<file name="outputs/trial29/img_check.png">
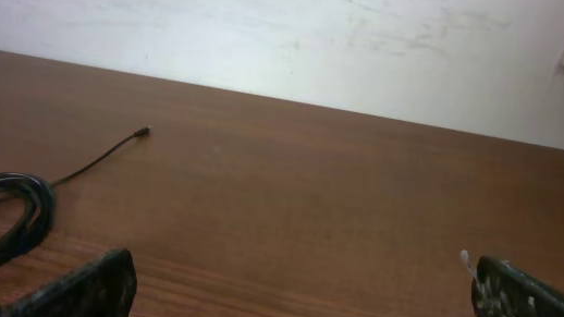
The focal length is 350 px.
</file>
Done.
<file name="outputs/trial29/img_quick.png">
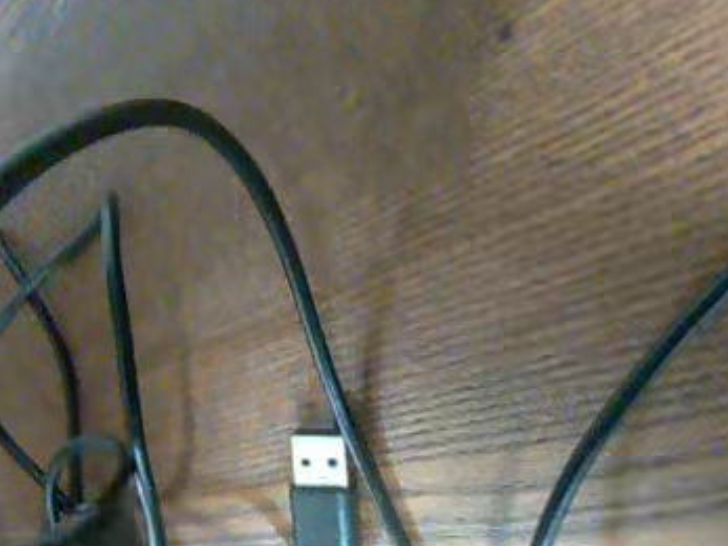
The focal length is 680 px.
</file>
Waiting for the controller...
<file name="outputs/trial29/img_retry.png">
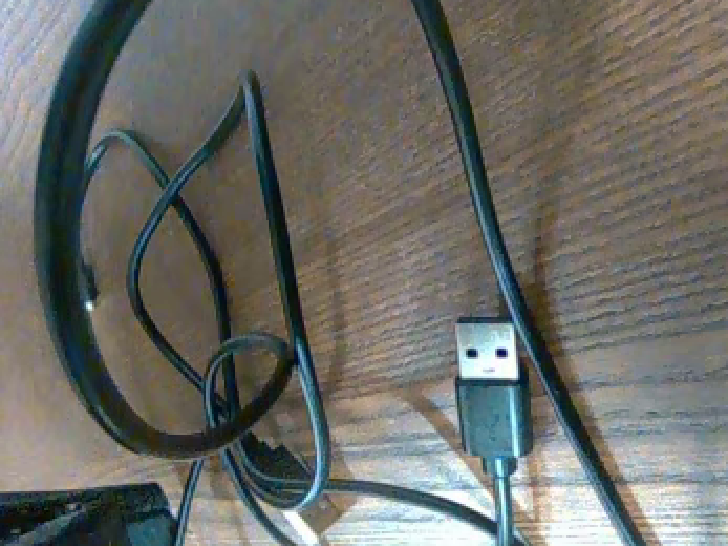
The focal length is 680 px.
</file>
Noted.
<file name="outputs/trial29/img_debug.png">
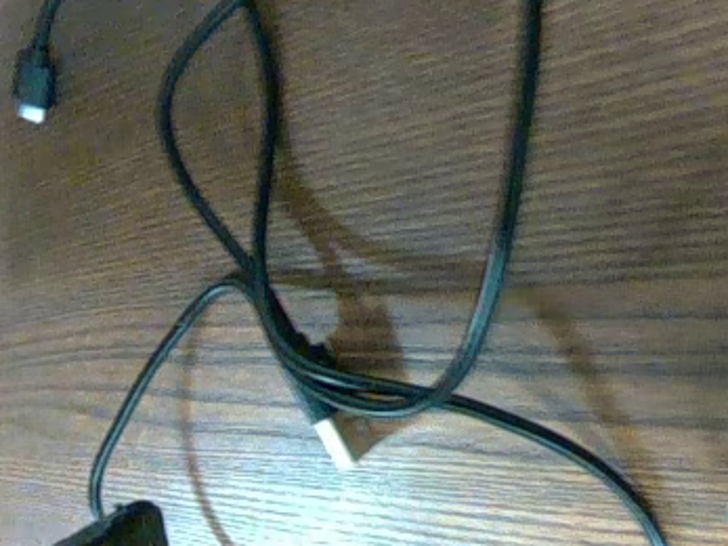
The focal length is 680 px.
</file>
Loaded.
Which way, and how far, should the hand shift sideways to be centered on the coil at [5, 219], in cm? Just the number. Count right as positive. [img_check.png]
-27.0

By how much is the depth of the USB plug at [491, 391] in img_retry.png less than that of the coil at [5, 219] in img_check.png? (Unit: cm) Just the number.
17.0

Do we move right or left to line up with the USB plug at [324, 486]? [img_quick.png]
left

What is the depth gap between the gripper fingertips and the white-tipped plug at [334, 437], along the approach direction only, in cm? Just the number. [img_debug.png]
6.2

